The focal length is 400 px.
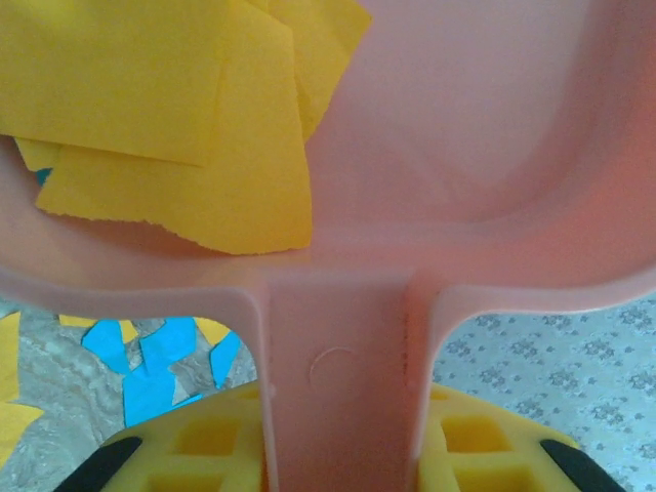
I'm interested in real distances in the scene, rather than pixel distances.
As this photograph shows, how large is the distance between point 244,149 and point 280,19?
0.025 meters

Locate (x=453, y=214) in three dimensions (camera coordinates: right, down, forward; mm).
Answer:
(26, -7, 87)

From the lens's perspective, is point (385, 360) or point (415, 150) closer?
point (385, 360)

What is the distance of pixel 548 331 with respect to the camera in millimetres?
782

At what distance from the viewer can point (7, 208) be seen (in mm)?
67

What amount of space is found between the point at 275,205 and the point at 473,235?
4.1 centimetres

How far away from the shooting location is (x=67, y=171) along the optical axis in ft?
0.242

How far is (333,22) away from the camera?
78 mm

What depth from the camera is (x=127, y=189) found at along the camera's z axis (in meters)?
0.074

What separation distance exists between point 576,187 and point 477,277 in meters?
0.039

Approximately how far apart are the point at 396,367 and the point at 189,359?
0.471m

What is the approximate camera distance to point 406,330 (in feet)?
0.202

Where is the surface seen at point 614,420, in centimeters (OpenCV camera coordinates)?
(50.4, 31.2, 71.1)

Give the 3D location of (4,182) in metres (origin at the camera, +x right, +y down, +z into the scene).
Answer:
(-0.058, -0.011, 0.070)

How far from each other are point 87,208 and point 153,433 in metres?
0.042

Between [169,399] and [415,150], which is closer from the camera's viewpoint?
[415,150]

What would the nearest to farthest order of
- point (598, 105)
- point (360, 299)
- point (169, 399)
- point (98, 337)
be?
point (360, 299)
point (598, 105)
point (98, 337)
point (169, 399)

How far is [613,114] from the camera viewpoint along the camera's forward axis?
3.22 inches

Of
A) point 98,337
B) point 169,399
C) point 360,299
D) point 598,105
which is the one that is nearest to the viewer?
point 360,299

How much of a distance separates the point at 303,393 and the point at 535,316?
0.849 meters

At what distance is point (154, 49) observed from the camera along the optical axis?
0.236ft

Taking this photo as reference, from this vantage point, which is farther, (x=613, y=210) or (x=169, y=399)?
(x=169, y=399)

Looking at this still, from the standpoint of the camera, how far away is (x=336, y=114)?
0.274 ft
